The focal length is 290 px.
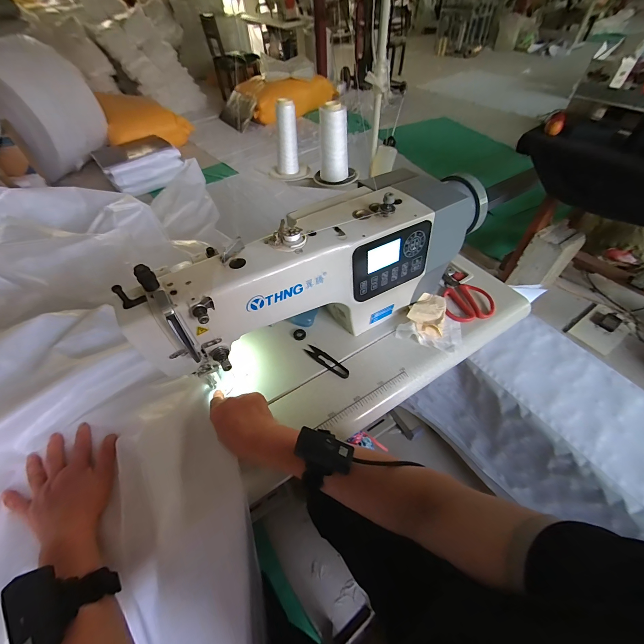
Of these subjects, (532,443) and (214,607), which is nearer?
(214,607)

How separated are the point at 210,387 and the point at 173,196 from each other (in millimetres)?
1641

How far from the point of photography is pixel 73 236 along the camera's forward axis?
43.93 inches

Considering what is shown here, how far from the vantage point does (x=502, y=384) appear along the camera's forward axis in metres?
0.746

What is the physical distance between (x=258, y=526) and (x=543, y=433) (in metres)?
0.911

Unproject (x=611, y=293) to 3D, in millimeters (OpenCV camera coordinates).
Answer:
(1516, -150, 1529)

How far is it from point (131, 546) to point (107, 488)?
8.4 cm

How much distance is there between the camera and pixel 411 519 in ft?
1.096

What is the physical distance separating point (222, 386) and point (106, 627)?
11.90 inches

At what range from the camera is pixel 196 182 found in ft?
5.739

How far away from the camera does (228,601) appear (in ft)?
1.235

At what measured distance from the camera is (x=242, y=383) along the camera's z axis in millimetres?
536

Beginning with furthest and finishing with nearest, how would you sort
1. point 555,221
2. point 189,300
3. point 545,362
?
point 555,221 > point 545,362 > point 189,300

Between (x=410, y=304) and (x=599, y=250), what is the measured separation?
2.027 m

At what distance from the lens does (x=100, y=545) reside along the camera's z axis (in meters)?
0.379

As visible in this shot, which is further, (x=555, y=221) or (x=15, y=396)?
(x=555, y=221)

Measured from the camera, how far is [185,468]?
16.45 inches

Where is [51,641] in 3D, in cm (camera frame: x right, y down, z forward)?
(-24.3, 28.7, 26.2)

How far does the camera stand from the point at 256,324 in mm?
421

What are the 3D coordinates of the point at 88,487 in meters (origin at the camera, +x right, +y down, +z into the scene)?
(-0.320, 0.226, 0.400)

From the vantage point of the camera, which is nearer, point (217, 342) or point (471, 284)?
point (217, 342)

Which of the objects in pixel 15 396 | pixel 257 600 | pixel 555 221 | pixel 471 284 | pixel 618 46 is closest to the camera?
pixel 257 600

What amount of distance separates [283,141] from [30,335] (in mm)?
731
